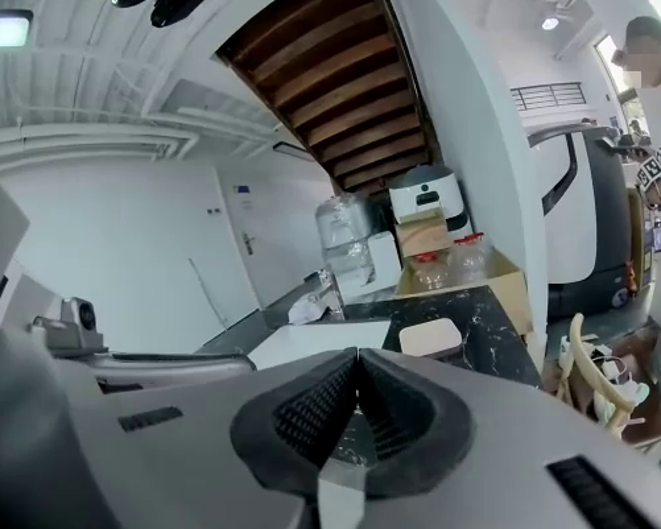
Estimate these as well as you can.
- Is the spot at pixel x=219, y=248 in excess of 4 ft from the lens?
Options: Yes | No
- Yes
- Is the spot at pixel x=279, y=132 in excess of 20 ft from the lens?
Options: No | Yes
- No
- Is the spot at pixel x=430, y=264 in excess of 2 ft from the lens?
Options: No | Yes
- Yes
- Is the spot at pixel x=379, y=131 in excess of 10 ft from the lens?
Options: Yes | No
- No
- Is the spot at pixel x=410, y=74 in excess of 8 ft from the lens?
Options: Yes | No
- No
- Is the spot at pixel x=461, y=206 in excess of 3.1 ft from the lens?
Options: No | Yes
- Yes
